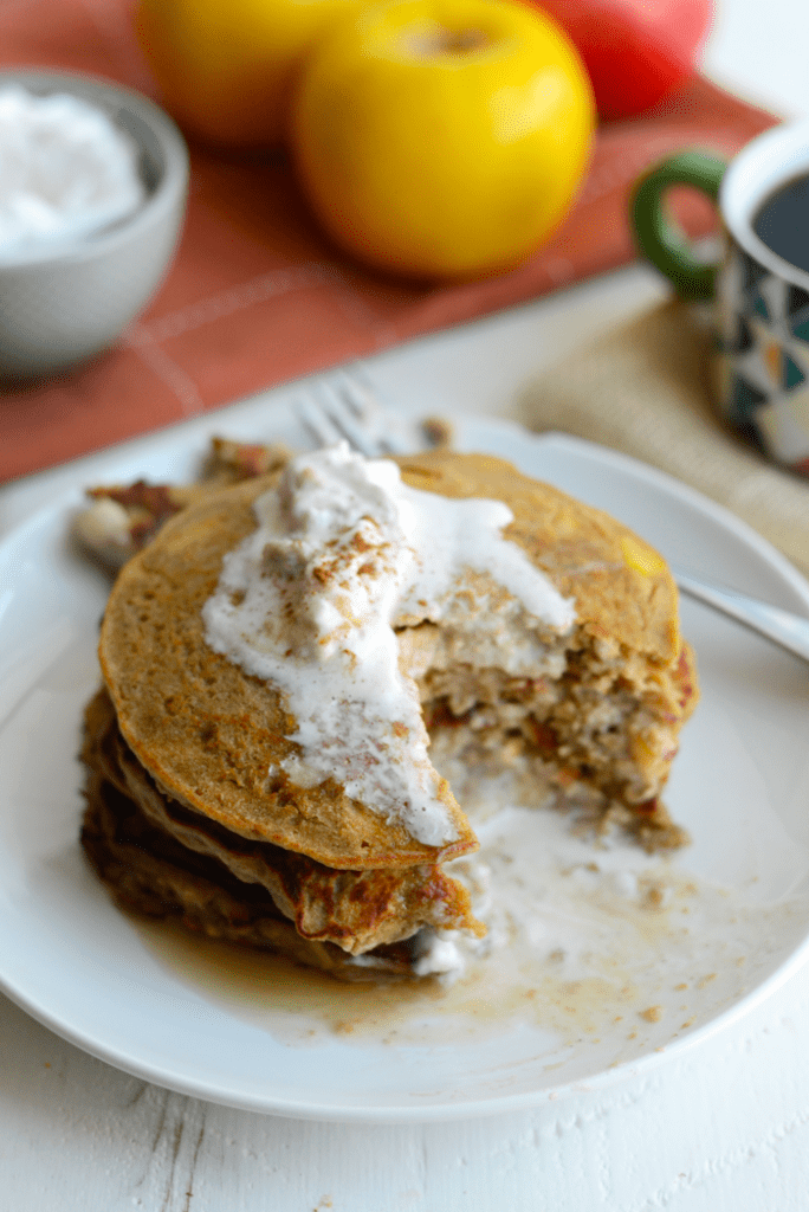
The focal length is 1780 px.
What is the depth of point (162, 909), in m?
0.33
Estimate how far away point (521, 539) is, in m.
0.35
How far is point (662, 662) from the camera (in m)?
0.35
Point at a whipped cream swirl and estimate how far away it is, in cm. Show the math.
Location: (353, 611)
Edges: (345, 444), (370, 807)
Span in pixels = √((370 − 345)² + (807 − 444)²) = 364 px
Real span ≈ 6.9 cm
Distance = focal length × real span ÷ span in pixels = 1780 × 6.9 ÷ 364 = 33.7 cm
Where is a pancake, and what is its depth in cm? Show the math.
Location: (471, 698)
Edges: (89, 810), (679, 636)
Span in pixels = √((679 − 89)² + (810 − 636)²) = 615 px
Real span ≈ 11.9 cm
Distance = focal length × real span ÷ span in pixels = 1780 × 11.9 ÷ 615 = 34.4 cm
